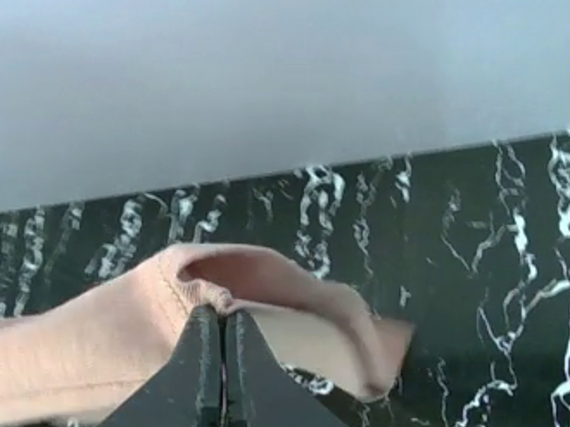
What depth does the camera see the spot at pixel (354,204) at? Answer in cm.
Close to 62.6 cm.
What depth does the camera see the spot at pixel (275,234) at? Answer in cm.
Close to 65.6 cm.
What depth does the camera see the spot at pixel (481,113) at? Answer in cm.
Close to 54.6 cm.
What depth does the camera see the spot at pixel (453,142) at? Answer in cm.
Close to 59.5 cm.
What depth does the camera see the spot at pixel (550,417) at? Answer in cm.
Close to 48.4 cm.
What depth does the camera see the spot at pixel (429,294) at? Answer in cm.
Close to 56.0 cm.
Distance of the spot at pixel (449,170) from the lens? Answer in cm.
I'd say 59.3 cm.
